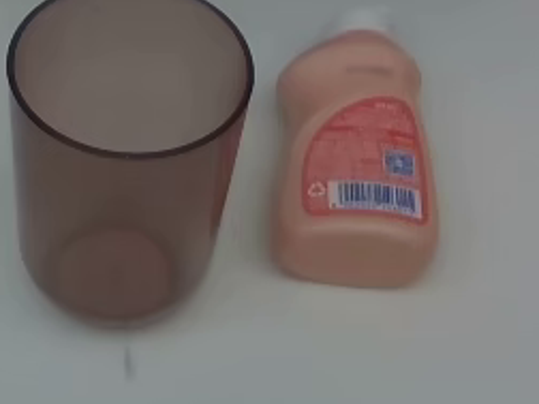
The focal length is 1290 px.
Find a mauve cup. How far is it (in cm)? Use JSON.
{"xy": [129, 71], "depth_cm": 37.6}
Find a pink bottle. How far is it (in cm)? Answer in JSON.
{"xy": [356, 216], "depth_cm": 41.5}
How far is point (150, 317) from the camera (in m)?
0.43
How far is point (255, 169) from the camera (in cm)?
46.6
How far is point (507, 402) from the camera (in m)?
0.41
